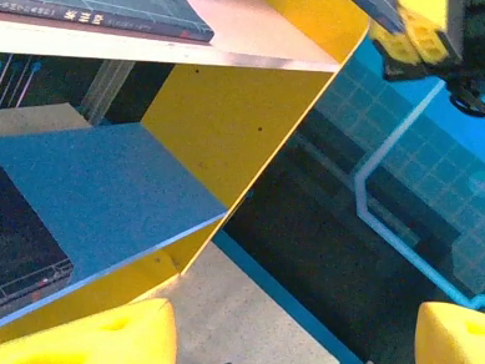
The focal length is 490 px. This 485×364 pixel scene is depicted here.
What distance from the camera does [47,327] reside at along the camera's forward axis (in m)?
0.576

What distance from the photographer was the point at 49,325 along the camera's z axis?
1.894ft

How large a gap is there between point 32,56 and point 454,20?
2.331 feet

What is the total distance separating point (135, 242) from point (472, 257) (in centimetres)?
54.3

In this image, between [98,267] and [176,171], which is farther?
[176,171]

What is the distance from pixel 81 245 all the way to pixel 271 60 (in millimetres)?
267

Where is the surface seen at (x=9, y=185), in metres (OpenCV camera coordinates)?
(-0.210, 0.002, 0.459)

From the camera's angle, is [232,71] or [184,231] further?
[232,71]

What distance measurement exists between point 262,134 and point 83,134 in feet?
0.779

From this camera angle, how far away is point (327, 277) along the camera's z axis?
0.895m

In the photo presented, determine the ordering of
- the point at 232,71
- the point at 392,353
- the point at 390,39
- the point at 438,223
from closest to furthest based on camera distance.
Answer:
the point at 390,39
the point at 232,71
the point at 438,223
the point at 392,353

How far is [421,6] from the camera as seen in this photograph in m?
0.288

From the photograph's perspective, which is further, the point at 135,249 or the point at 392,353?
the point at 392,353

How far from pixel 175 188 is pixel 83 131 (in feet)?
0.468

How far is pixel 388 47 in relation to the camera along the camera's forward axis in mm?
330

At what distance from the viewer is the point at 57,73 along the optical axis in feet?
2.896

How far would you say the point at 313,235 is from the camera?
0.889 m

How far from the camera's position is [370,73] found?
2.565ft

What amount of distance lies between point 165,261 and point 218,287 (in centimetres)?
10.4

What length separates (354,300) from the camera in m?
0.881

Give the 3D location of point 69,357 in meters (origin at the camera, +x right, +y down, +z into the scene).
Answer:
(-0.025, 0.025, 0.074)

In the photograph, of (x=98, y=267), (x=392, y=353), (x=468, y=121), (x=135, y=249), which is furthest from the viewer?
(x=392, y=353)

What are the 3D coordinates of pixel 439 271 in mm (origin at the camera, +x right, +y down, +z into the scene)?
(332, 151, 801)
